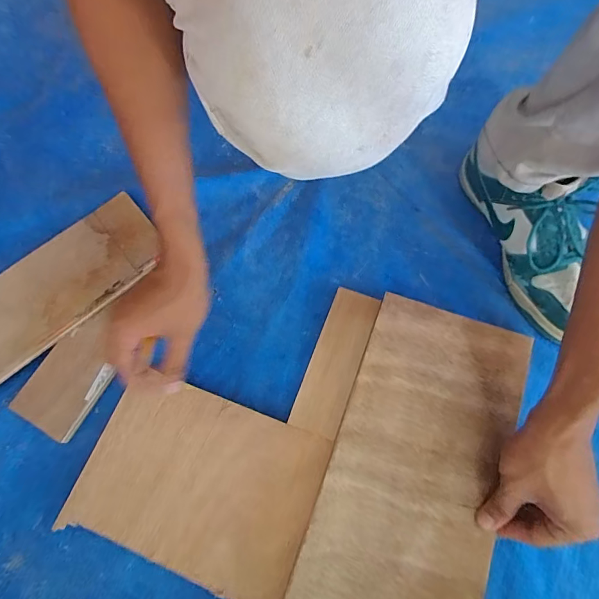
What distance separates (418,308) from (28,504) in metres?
0.470

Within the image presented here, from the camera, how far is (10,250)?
54.2 cm

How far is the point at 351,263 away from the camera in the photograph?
522 millimetres

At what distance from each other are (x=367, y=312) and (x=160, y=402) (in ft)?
0.828

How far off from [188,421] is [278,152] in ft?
1.083

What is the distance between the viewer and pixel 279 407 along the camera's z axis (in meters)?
0.452

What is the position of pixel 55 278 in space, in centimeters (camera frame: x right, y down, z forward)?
(-29.6, -2.6, 49.8)

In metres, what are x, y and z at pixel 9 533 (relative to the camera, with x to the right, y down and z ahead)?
(-0.301, 0.243, 0.425)

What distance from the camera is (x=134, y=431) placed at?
433mm

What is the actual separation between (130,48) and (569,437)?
1.466 ft

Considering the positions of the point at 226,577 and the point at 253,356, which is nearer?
the point at 226,577

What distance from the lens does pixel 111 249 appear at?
500 mm

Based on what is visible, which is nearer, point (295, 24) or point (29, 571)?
point (295, 24)

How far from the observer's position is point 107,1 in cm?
29.8

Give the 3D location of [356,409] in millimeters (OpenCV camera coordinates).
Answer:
(59, 112, 418)

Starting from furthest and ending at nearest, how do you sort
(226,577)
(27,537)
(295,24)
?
(27,537), (226,577), (295,24)

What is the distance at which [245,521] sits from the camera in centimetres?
40.4

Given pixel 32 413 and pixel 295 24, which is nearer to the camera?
pixel 295 24

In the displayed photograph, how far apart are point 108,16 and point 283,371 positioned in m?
0.357

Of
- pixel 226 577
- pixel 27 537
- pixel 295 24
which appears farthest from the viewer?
pixel 27 537

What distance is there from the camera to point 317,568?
371 mm

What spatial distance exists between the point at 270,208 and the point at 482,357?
321 millimetres

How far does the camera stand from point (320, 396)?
444 millimetres
